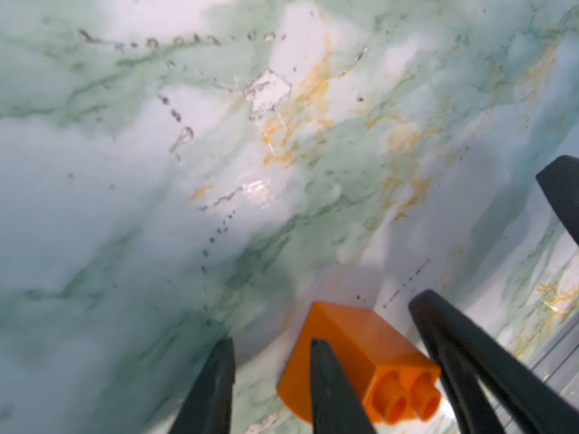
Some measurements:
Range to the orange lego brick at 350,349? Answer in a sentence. It's roughly 10.4 centimetres from the lens.
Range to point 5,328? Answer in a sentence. It's roughly 6.9 centimetres from the lens.
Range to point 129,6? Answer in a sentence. It's roughly 6.0 centimetres from the lens.
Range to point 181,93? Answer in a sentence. It's roughly 7.2 centimetres from the lens.
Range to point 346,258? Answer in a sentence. It's roughly 11.9 centimetres from the lens.
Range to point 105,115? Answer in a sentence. It's roughly 6.5 centimetres from the lens.
